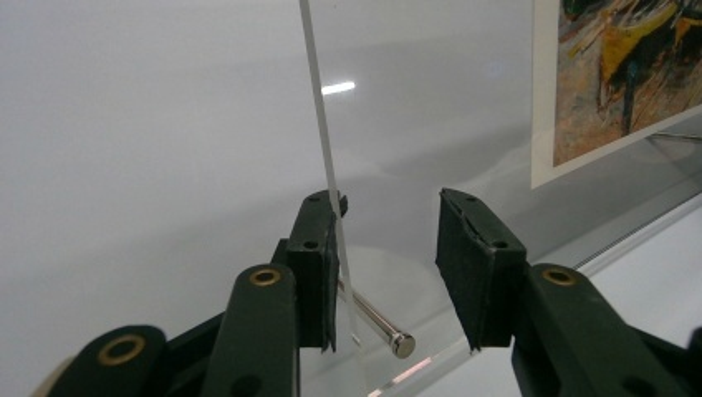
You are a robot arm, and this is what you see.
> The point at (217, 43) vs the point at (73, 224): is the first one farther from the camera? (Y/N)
Y
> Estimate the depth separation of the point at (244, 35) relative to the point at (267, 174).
About 8.4 centimeters
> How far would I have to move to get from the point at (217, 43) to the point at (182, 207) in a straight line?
About 15.2 centimeters
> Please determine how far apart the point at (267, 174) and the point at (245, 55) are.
About 11.8 centimeters
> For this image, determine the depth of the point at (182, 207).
About 17.3 centimeters
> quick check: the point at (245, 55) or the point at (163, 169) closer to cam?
The point at (163, 169)
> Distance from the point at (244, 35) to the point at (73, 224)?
About 18.9 centimeters
